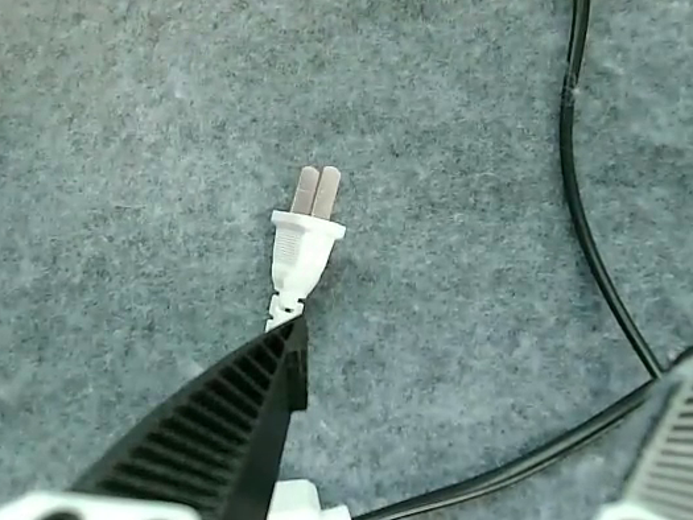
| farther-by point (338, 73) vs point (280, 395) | 8.0 cm |
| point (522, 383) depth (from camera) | 16.9 cm |
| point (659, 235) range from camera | 17.2 cm |
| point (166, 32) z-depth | 20.0 cm |
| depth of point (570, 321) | 17.1 cm |
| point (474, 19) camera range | 18.9 cm |
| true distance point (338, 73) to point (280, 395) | 11.7 cm |
